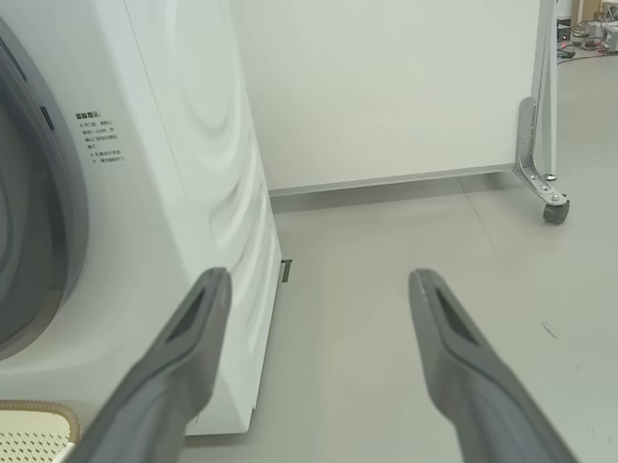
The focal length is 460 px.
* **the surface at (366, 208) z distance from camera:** 1.262 metres
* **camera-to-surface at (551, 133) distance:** 1.099 metres
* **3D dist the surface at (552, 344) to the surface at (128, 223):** 0.665 metres
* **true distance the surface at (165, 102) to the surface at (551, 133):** 0.956 metres
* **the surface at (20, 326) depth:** 0.462 metres
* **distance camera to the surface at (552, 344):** 0.723 metres
